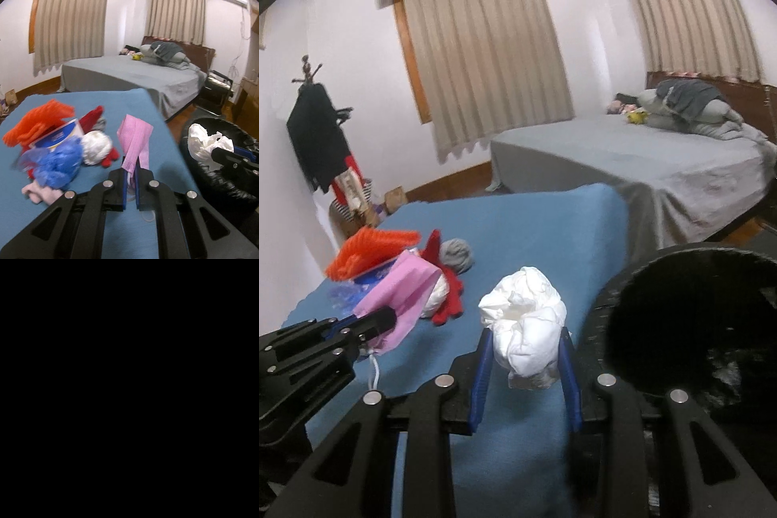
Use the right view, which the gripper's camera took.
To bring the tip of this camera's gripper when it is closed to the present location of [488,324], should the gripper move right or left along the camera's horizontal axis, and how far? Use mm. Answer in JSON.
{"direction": "left", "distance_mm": 22}

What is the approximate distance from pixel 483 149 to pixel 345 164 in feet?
5.041

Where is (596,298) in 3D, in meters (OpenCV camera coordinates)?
(0.077, 0.038, 0.227)

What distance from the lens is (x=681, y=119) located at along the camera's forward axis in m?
1.172

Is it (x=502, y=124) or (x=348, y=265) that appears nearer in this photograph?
(x=348, y=265)

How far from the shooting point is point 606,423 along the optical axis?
0.058m

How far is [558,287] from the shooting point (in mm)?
276

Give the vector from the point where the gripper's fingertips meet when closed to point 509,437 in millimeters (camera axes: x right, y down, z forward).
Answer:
(-12, 95, 26)

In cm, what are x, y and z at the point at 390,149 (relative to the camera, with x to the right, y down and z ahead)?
(-129.4, -112.8, 207.0)

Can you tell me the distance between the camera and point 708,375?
0.773ft

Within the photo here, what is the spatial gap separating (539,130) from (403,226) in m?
1.532

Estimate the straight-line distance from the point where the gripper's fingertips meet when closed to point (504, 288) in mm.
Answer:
33

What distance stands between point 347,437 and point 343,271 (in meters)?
0.279

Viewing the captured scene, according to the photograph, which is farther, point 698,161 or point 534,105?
point 534,105

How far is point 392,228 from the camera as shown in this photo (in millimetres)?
570

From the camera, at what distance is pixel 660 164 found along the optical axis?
0.683 m

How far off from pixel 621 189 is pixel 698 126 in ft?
3.669

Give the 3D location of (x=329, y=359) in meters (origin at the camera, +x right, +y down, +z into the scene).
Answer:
(-0.091, 0.046, 0.084)

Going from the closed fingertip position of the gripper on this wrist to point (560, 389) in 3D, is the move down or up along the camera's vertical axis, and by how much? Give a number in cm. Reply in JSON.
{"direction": "down", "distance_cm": 6.4}

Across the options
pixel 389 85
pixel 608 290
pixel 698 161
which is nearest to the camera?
pixel 608 290

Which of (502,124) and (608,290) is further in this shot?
(502,124)

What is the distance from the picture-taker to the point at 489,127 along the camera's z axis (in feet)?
7.512

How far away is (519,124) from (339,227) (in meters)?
2.050

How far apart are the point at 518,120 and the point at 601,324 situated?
2651mm

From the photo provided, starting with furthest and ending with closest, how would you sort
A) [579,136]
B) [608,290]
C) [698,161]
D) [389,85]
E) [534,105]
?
[534,105]
[389,85]
[579,136]
[698,161]
[608,290]

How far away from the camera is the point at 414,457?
0.137ft

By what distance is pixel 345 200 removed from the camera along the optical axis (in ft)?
4.549
